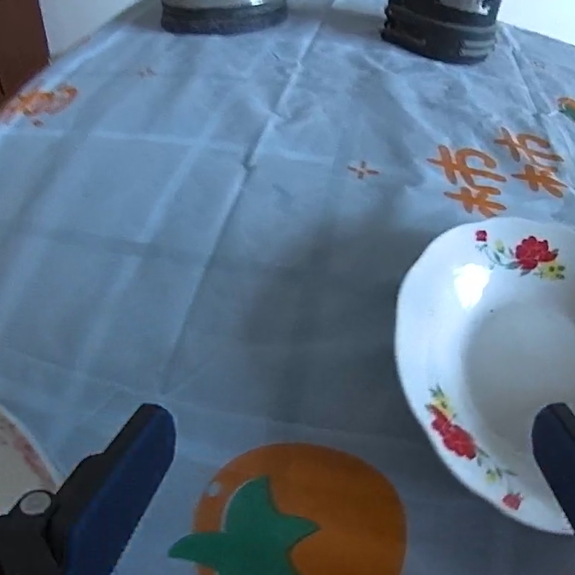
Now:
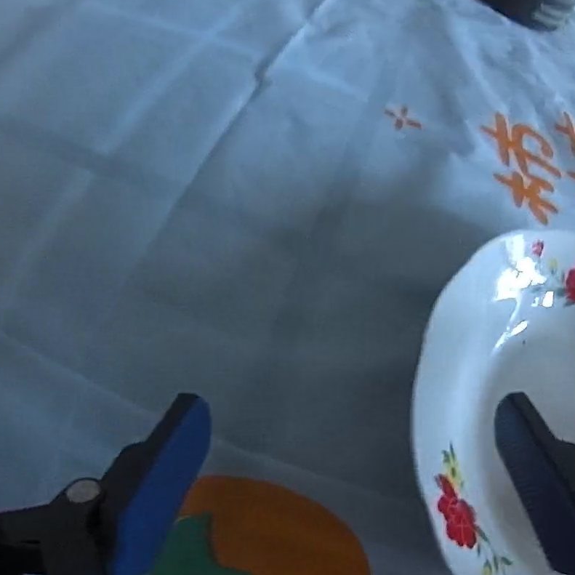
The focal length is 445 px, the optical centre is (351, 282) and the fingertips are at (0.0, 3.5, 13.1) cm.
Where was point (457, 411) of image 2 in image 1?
[442, 367]
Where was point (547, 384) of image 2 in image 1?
[522, 338]
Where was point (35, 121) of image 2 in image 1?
[84, 228]
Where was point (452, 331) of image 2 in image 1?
[419, 307]
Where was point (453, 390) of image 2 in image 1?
[435, 353]
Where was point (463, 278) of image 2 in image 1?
[419, 270]
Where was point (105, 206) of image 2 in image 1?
[153, 278]
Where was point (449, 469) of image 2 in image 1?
[439, 402]
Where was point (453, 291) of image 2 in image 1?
[413, 279]
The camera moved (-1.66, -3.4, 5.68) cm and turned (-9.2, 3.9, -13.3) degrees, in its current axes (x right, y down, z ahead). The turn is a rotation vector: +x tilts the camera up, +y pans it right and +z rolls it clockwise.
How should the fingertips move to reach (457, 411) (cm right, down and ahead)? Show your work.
Same point in image 1: (442, 367)
Lens distortion: small
Without the rotation = (442, 367) rotated by (9.2, -3.9, 13.3) degrees = (396, 309)
Disparity in y = 309 - 411 = -102 px
Pixels from centre = 309 - 282 = 27 px
Depth = (focal length * move down - pixels from centre * move ahead) / disparity = (445 * (-3.4) - 27 * 5.68) / (-102) = (-1513 - 153.36) / (-102) = -1666.36 / (-102) = 16.3 cm
Right of the camera: about 4.1 cm
Down from the camera: about 4.9 cm
Offset = (right, down, depth) - fingertips = (4.1, 4.9, 16.3) - (0.0, 3.5, 13.1) = (4.1, 1.4, 3.2) cm
Would the fingertips close on that exact spot? no
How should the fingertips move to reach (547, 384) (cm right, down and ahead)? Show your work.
Same point in image 1: (522, 338)
Lens distortion: large, but it mostly cancels out here
Without the rotation = (522, 338) rotated by (9.2, -3.9, 13.3) degrees = (478, 299)
Disparity in y = 299 - 384 = -85 px
Pixels from centre = 299 - 282 = 17 px
Depth = (focal length * move down - pixels from centre * move ahead) / disparity = (445 * (-3.4) - 17 * 5.68) / (-85) = (-1513 - 96.56) / (-85) = -1609.56 / (-85) = 18.9 cm
Right of the camera: about 9.1 cm
Down from the camera: about 4.7 cm
Offset = (right, down, depth) - fingertips = (9.1, 4.7, 18.9) - (0.0, 3.5, 13.1) = (9.1, 1.2, 5.8) cm
Would the fingertips close on that exact spot? no
